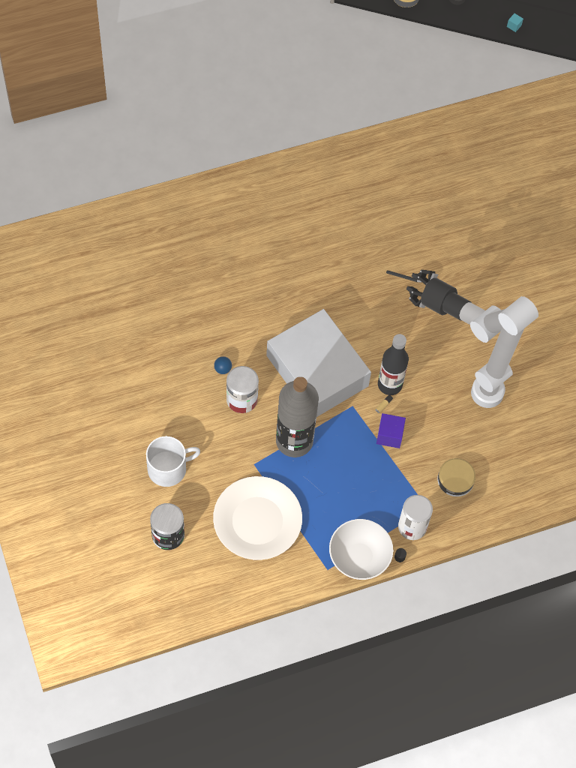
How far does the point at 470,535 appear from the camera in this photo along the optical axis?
3787 millimetres

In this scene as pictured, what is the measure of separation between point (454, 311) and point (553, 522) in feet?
1.760

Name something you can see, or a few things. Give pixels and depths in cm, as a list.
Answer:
- mug (168, 460): 383.5 cm
- ball (223, 365): 390.5 cm

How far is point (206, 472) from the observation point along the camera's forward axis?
150.78 inches

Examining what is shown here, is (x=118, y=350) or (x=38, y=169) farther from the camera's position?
(x=38, y=169)

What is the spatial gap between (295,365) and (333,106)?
1463 millimetres

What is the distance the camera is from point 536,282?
408.0 cm

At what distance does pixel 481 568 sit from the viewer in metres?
4.454

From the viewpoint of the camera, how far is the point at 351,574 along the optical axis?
12.196 ft

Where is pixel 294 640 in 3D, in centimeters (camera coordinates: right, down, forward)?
(1.7, 67.5, 434.7)

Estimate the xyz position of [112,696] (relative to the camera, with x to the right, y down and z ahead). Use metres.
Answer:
(-0.453, 0.805, 4.266)

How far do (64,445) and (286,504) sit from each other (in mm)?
536

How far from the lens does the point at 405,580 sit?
4.430 metres

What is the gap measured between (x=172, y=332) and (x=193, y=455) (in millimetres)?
340

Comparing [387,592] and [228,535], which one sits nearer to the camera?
[228,535]

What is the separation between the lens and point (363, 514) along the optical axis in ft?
12.466

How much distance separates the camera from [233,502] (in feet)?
12.438
